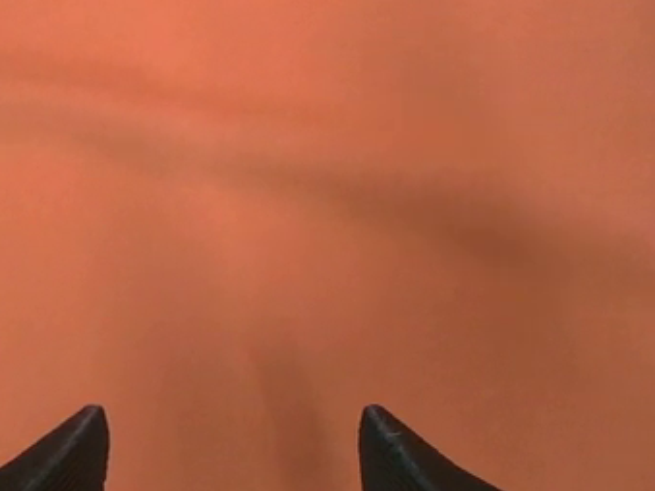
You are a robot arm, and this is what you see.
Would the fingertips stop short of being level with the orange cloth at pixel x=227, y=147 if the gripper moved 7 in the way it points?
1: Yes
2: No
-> 2
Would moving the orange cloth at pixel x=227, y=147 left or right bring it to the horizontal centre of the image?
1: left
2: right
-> 2
